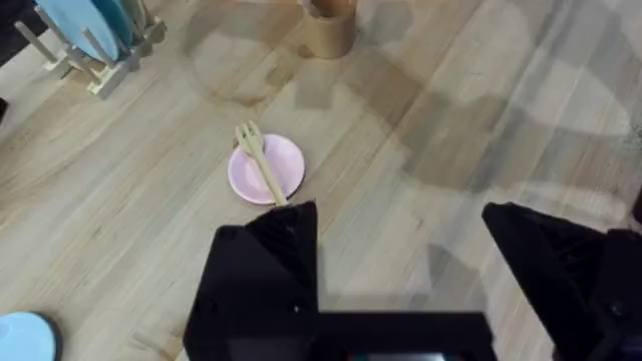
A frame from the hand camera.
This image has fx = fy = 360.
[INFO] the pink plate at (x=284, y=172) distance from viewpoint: 381 millimetres.
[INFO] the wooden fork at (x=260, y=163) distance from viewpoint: 375 millimetres.
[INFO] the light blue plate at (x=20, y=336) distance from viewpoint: 324 millimetres.
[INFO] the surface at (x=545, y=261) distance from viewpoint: 133 millimetres.
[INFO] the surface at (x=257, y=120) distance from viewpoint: 414 millimetres.
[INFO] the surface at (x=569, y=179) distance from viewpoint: 378 millimetres.
